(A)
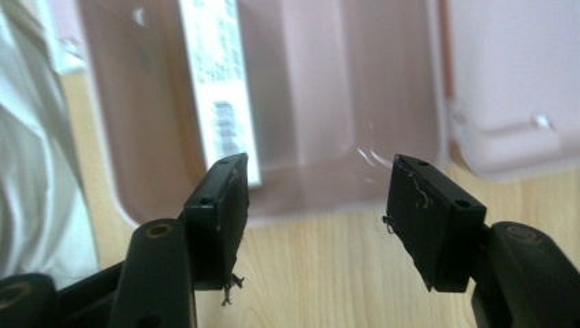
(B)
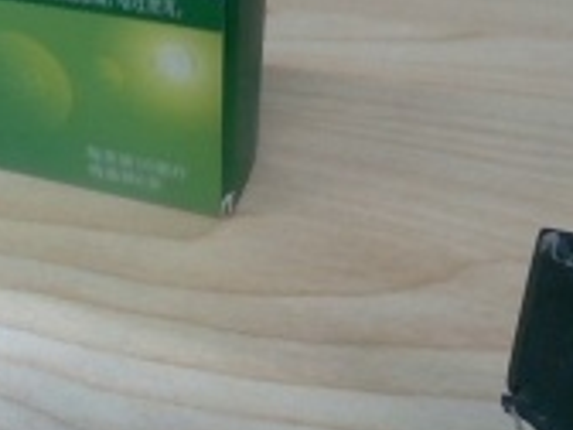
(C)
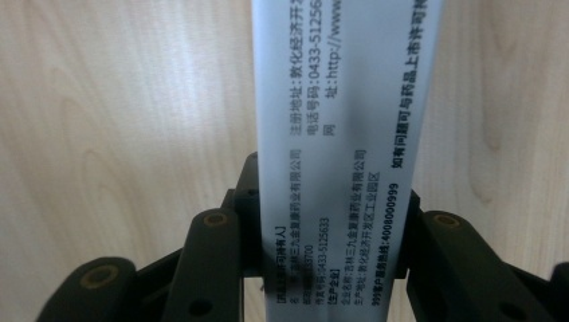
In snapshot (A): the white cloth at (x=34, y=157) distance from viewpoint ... 27 cm.
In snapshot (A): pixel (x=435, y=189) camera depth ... 8 cm.
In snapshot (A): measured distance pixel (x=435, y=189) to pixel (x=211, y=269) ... 6 cm.
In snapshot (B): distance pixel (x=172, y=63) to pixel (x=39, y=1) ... 3 cm.
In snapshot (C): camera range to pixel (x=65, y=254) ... 19 cm.
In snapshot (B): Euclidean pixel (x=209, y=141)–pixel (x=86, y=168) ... 4 cm.
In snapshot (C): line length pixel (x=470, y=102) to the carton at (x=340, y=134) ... 13 cm.
